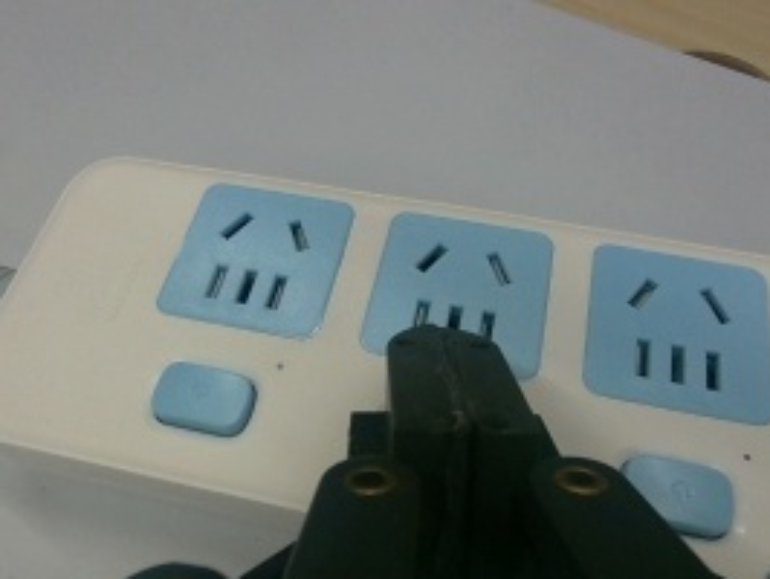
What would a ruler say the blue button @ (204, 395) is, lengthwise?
19mm
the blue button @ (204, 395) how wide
11mm
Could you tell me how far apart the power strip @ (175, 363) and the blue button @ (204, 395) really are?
9mm
